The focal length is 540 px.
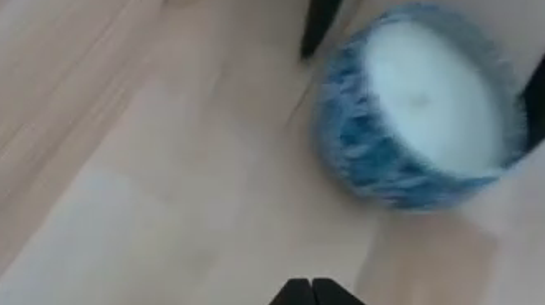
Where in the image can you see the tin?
(418, 101)

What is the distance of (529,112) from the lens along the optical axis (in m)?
0.179

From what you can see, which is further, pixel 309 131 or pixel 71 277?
pixel 309 131

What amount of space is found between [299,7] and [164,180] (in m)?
0.091

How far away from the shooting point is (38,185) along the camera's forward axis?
135mm

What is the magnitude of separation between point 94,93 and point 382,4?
5.03 inches

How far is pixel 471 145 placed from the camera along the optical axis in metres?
0.166

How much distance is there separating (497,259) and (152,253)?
0.128 m

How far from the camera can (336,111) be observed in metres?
0.163

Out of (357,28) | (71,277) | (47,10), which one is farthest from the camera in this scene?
(357,28)

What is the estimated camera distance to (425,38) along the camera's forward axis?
0.583ft

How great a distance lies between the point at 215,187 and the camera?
159mm

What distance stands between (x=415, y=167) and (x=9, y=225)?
10.8cm

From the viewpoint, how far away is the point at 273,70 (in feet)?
0.621

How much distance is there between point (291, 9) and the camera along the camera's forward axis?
0.666ft

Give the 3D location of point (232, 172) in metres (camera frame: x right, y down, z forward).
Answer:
(-0.012, 0.006, 0.164)

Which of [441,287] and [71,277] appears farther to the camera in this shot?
[441,287]

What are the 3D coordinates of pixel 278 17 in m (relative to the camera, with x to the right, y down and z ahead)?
(0.002, -0.048, 0.199)
